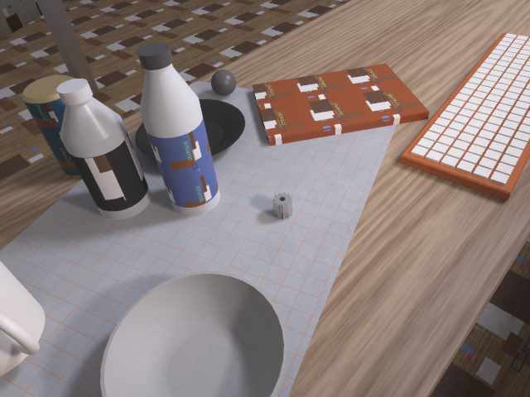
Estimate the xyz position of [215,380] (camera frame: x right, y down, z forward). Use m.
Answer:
(-0.041, 0.151, 0.329)

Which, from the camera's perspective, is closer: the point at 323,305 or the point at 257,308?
the point at 257,308

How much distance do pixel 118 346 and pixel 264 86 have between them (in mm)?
471

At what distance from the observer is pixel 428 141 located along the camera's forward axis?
513 mm

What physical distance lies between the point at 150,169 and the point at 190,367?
0.29 metres

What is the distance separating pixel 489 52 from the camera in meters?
0.68

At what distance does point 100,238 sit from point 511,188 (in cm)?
47.3

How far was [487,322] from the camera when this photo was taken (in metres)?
1.09

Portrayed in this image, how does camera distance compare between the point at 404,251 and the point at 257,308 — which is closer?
the point at 257,308

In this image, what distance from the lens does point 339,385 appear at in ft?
1.06

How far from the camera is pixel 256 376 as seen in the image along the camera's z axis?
32.2 centimetres

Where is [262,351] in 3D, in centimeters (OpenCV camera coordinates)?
(-0.2, 12.9, 33.2)

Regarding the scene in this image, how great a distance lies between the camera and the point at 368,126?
0.57m

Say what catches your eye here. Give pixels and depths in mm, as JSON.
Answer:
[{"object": "book", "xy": [334, 103], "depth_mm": 604}]

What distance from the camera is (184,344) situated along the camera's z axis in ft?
1.16

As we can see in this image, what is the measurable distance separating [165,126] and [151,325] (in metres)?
0.19

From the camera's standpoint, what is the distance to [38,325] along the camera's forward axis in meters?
0.37

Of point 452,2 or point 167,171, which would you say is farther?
point 452,2
